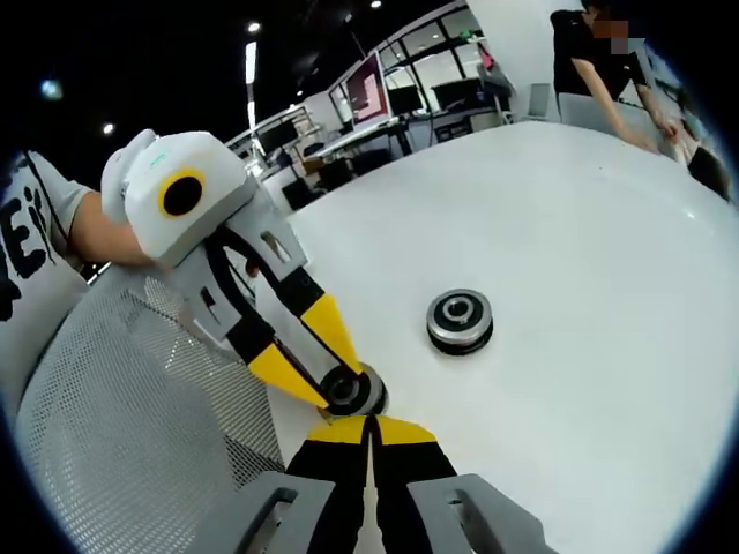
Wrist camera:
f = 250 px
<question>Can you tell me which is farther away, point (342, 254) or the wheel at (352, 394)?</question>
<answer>Point (342, 254)</answer>
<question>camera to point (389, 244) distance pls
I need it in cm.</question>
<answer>26.8 centimeters</answer>
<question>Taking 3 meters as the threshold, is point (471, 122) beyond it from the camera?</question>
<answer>No</answer>
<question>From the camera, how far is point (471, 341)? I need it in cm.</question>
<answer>13.2 centimeters</answer>
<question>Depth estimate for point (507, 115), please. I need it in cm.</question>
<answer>143.6 centimeters</answer>
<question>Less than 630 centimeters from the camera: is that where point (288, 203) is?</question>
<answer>Yes</answer>
